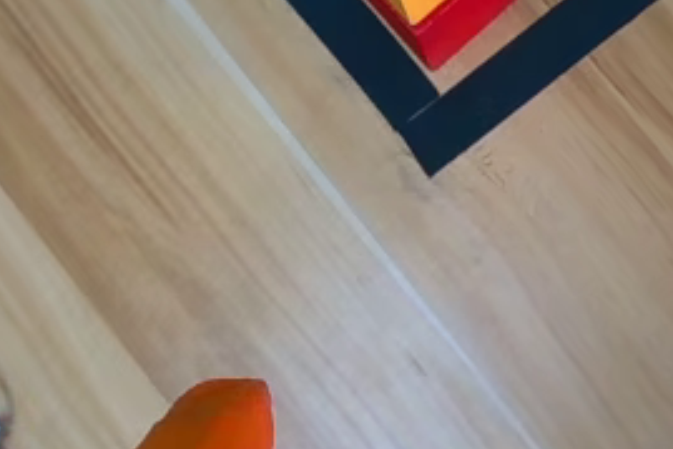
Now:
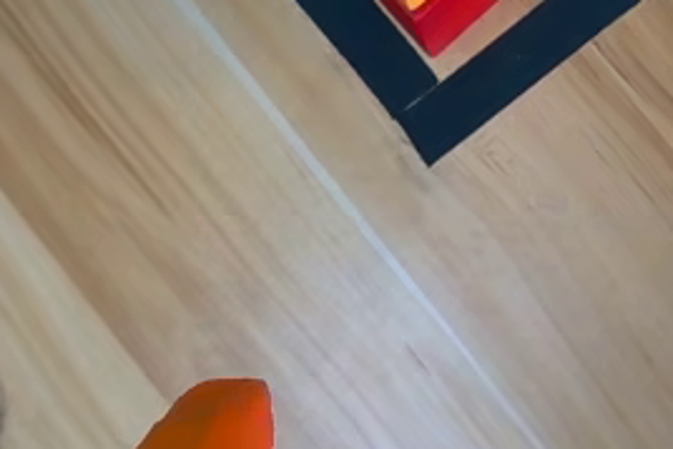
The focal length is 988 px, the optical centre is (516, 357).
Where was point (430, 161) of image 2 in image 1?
[431, 172]
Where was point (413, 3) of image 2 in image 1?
[414, 18]
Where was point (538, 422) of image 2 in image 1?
[536, 427]
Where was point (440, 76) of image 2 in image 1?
[441, 89]
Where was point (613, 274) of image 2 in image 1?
[610, 283]
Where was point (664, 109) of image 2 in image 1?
[659, 121]
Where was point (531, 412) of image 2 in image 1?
[529, 418]
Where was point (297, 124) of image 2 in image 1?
[301, 136]
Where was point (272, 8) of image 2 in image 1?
[277, 24]
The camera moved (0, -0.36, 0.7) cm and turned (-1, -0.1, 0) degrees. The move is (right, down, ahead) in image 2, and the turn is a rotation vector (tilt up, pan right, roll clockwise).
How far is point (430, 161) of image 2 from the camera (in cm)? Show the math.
Match in image 1: (431, 172)
Lens distortion: small
Without the rotation = (431, 172) rotated by (1, 0.1, 0) degrees = (432, 154)
Disparity in y = 154 - 161 = -7 px, too small to triangulate
Estimated depth ≈ 32.7 cm
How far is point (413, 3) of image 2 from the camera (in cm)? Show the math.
Match in image 1: (414, 18)
Lens distortion: small
Without the rotation = (414, 18) rotated by (1, 0.1, 0) degrees = (415, -1)
Disparity in y = -1 - 3 = -4 px, too small to triangulate
Estimated depth ≈ 27.7 cm
